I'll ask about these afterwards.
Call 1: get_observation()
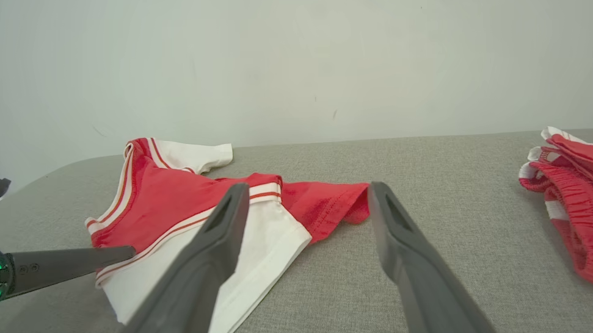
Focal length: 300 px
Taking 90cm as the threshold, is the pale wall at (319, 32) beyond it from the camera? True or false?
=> False
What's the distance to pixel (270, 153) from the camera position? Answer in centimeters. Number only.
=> 43.9
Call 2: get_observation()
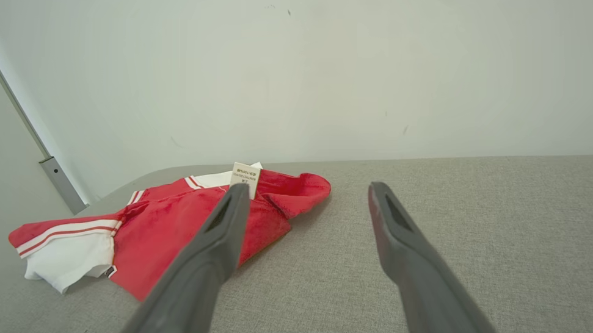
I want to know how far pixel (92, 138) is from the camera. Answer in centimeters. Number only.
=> 90.9
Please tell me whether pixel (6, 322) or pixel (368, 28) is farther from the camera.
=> pixel (368, 28)
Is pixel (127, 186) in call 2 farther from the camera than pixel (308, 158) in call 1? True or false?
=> True
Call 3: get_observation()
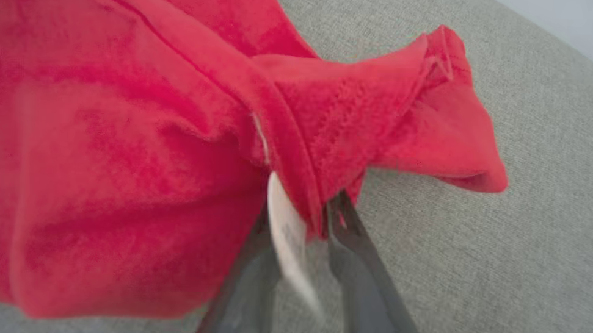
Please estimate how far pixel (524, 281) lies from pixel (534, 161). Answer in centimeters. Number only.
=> 6.3
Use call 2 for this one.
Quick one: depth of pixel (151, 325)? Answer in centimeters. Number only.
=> 6.2
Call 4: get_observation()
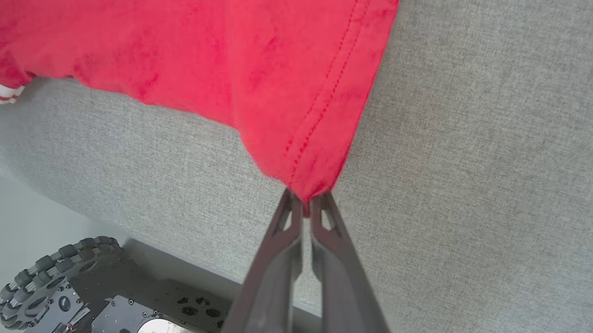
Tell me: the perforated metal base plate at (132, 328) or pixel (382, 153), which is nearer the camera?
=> pixel (382, 153)
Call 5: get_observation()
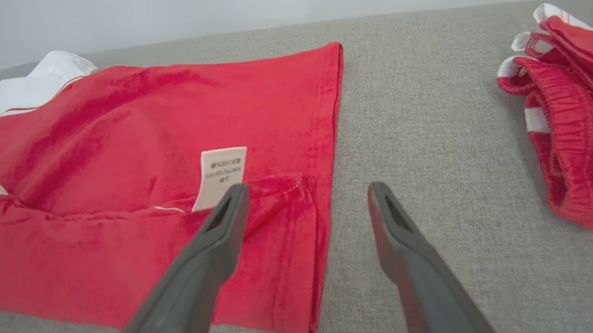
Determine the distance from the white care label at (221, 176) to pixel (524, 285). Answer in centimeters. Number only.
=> 15.8
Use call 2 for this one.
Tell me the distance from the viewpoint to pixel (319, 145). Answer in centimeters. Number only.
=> 62.8
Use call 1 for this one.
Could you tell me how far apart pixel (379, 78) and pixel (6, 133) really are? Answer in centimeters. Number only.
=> 96.2
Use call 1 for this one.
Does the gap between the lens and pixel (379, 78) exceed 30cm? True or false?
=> True
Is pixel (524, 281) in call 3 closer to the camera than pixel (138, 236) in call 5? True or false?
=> True
